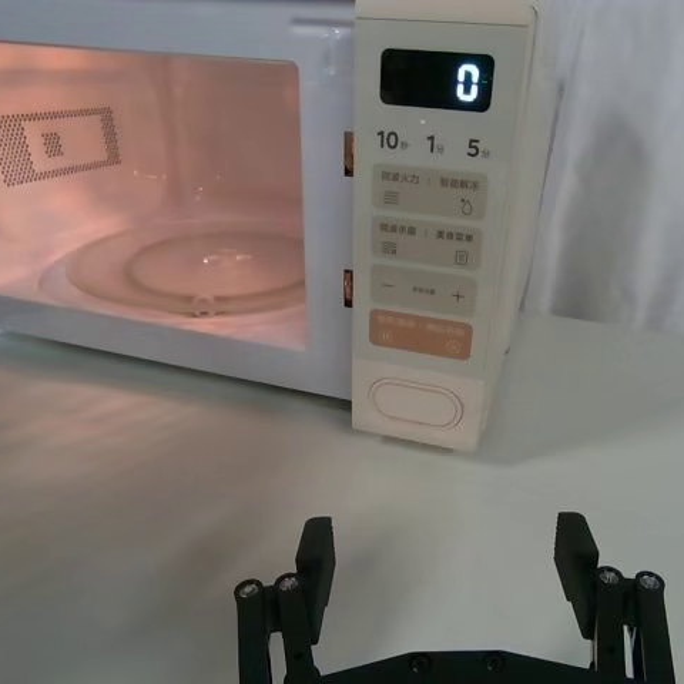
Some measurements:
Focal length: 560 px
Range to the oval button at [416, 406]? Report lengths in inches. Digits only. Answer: 13.3
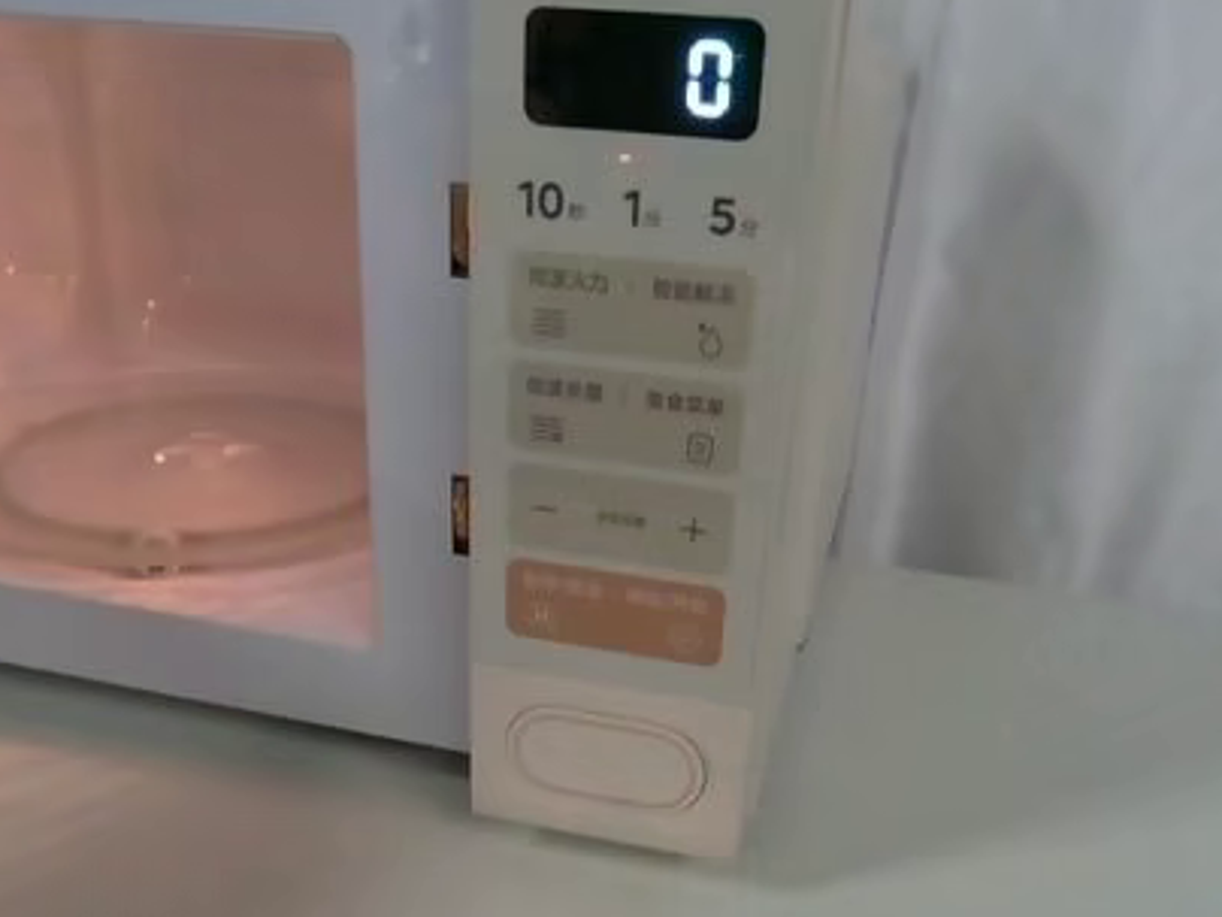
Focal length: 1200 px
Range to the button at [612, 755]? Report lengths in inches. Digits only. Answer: 13.1
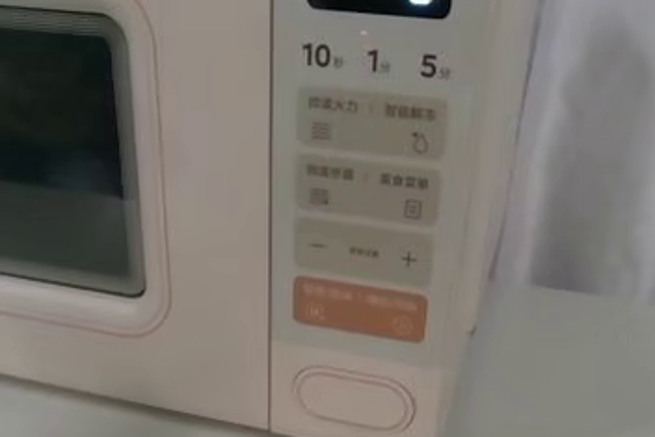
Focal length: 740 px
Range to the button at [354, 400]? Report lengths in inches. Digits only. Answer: 13.2
